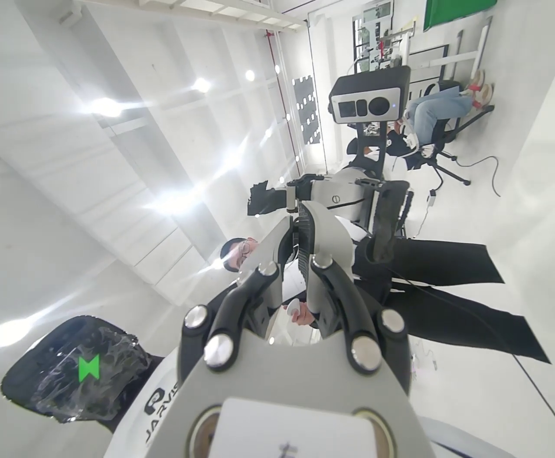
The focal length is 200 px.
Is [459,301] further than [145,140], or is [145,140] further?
[145,140]

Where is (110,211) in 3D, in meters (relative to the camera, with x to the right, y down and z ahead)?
(-2.741, -0.049, 2.889)

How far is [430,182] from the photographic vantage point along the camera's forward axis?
9.474 feet

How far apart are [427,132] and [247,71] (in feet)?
15.20

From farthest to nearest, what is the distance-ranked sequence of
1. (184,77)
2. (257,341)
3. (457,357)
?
1. (184,77)
2. (457,357)
3. (257,341)

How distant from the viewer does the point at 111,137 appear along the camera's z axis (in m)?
2.86

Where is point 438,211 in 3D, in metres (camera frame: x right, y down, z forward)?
(1.924, -0.032, 2.568)

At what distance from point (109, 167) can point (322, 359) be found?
3987mm

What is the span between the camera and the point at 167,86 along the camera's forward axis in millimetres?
3398

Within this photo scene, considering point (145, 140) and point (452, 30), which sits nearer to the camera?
point (452, 30)

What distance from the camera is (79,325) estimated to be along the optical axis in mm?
429

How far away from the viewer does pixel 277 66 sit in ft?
18.00

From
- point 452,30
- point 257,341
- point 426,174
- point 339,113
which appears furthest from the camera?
point 426,174

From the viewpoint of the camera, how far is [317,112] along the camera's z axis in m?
5.97

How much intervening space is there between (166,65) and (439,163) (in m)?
4.63

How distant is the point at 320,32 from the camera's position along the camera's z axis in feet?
16.14

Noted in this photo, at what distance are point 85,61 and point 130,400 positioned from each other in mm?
4200

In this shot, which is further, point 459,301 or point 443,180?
point 443,180

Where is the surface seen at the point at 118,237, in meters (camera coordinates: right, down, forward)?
(-2.694, 0.355, 2.965)

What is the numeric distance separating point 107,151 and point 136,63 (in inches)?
58.28

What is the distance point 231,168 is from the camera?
446.7cm

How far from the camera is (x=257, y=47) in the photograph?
4922mm

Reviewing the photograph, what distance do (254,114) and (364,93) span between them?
5448 millimetres
